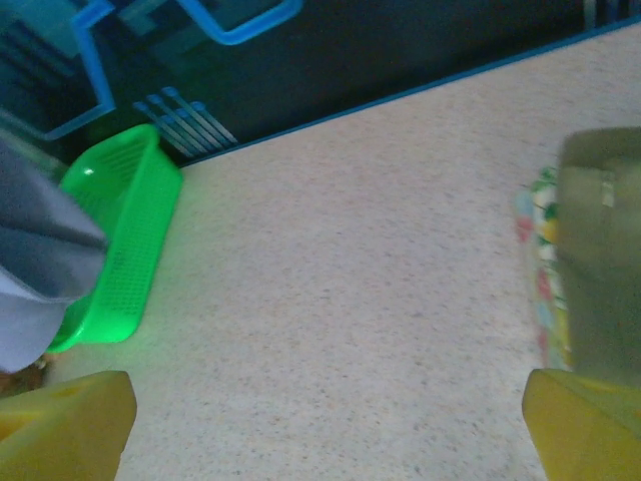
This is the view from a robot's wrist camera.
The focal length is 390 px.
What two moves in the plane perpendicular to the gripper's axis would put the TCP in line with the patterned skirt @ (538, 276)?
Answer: Right: 6.7 inches, then down: 3.4 inches
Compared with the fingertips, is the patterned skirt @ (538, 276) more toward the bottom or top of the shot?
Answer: Top
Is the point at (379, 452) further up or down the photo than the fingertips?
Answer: Down
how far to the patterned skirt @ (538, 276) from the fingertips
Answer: About 10.9 inches
